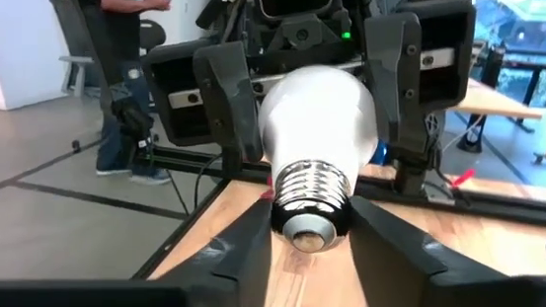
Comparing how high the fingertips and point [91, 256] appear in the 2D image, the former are higher.
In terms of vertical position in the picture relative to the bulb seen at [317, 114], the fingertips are further down.
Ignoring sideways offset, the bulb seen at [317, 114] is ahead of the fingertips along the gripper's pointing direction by 30mm.
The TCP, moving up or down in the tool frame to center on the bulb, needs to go 26mm up.
